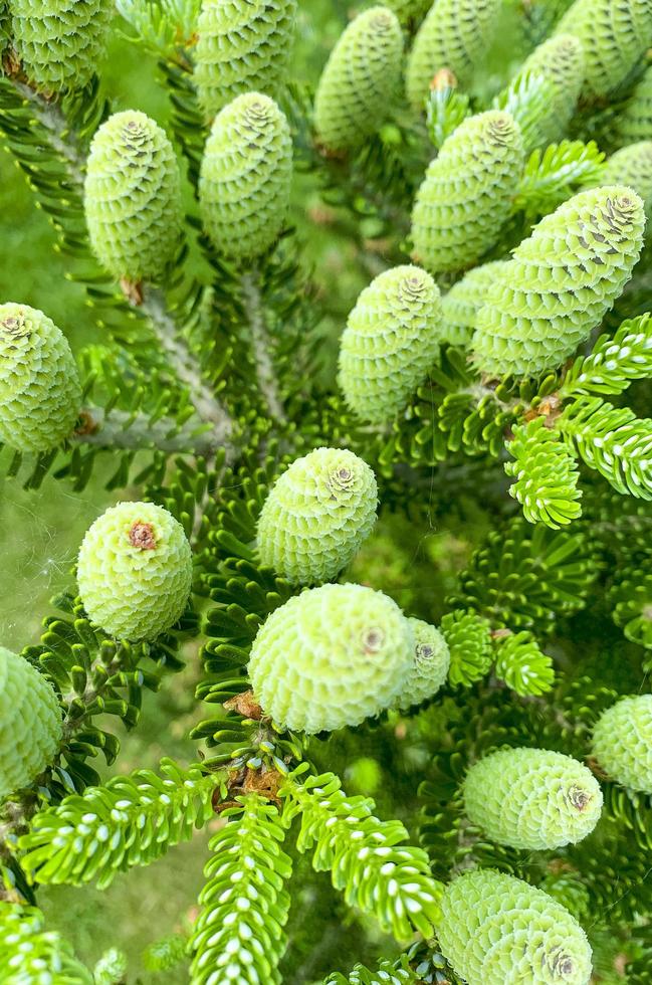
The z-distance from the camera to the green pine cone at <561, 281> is 23 cm.
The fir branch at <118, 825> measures 2 cm across.
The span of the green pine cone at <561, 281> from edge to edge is 3 cm.
